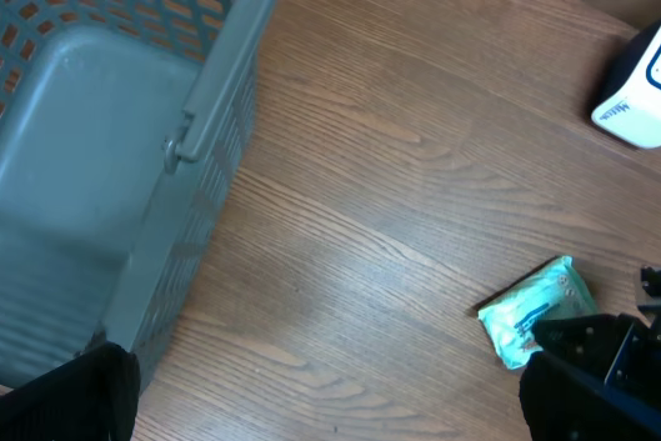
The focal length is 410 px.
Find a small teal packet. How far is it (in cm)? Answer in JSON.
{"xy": [551, 295], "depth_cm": 44.1}
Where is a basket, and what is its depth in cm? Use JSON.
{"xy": [90, 93], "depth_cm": 44.0}
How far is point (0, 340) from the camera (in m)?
0.407
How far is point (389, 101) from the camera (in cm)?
47.3
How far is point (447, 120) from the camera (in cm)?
47.5
